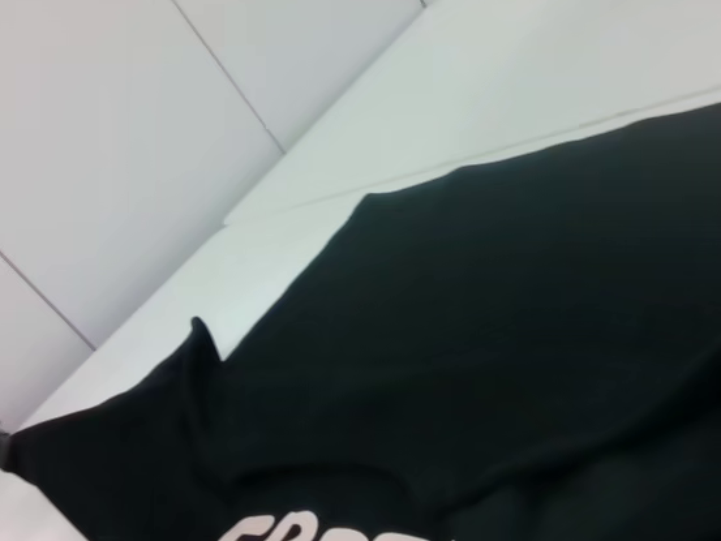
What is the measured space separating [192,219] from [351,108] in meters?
0.271

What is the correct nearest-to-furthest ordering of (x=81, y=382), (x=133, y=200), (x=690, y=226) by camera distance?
(x=690, y=226) < (x=81, y=382) < (x=133, y=200)

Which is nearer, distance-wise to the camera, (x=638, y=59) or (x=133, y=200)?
(x=638, y=59)

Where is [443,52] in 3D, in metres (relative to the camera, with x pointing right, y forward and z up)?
(0.110, 1.048, 0.287)

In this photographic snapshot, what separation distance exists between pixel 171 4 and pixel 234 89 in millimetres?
133

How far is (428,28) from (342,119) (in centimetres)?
24.1

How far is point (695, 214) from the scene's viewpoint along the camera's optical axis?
1.374ft

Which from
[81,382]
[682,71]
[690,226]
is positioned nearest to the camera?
[690,226]

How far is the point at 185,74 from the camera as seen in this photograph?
1.055 metres

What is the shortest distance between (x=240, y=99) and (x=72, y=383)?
462 mm

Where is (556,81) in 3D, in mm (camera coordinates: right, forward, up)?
(176, 719, 171)

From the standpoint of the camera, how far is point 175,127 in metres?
1.045

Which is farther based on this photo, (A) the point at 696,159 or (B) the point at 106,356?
(B) the point at 106,356

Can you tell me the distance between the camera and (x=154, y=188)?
3.358 feet

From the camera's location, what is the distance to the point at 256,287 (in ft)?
2.470

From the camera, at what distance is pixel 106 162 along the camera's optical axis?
3.233 feet

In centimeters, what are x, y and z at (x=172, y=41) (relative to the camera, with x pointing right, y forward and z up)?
(-24.6, 104.5, 30.1)

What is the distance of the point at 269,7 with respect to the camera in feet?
3.729

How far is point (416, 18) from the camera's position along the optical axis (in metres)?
1.315

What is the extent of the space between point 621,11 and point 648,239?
42.6 centimetres

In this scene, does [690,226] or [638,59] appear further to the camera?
[638,59]

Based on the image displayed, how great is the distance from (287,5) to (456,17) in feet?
0.811

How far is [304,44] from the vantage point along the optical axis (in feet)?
3.851
